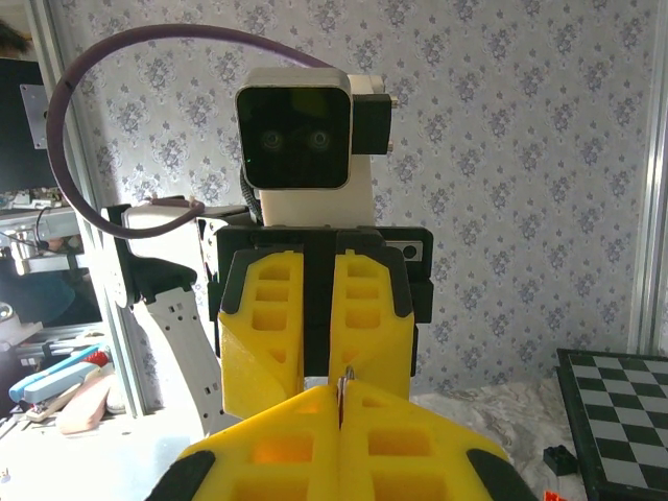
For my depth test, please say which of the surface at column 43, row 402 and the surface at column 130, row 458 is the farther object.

the surface at column 43, row 402

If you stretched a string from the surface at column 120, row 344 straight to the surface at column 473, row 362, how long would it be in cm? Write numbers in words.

sixty-nine centimetres

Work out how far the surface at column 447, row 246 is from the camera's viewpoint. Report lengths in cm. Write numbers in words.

seventy-seven centimetres

